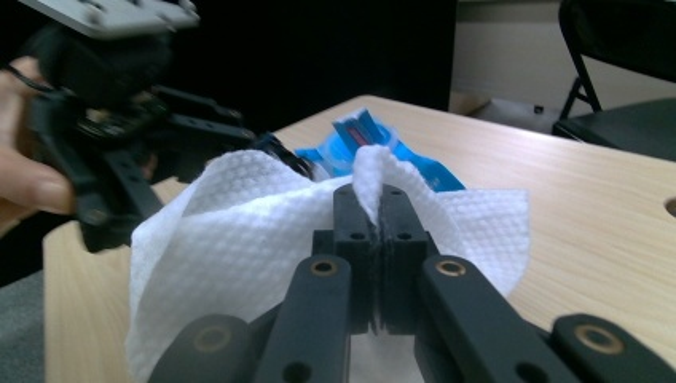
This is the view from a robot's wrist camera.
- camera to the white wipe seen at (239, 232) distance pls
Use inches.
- 3.7 in
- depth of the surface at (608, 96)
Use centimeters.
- 132.2 cm
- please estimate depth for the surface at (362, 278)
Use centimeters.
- 7.6 cm
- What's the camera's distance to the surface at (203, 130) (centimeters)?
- 20.3 cm
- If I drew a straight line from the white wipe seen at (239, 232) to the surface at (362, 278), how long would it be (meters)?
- 0.037 m
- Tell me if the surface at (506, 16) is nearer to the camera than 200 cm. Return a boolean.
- true
